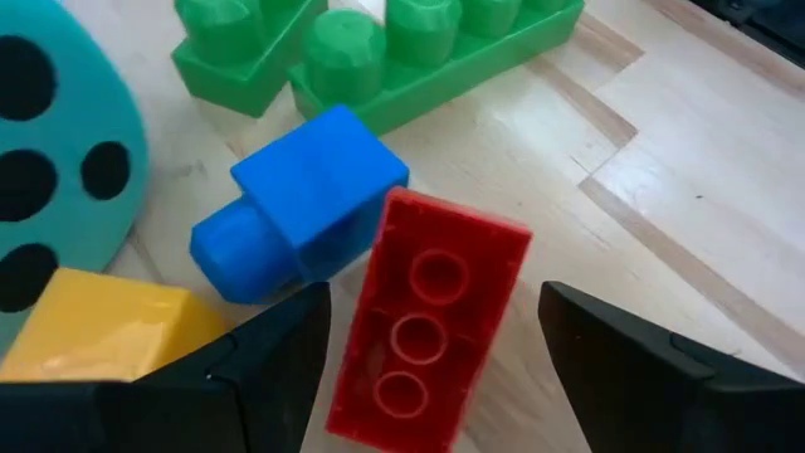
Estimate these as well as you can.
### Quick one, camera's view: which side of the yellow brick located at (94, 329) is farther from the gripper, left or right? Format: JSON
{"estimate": "left"}

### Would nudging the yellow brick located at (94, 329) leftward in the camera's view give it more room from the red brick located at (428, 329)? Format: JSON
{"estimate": "yes"}

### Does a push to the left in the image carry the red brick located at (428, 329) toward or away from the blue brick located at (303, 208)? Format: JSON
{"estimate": "toward"}

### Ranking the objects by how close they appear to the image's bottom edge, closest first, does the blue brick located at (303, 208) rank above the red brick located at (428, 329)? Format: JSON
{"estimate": "no"}

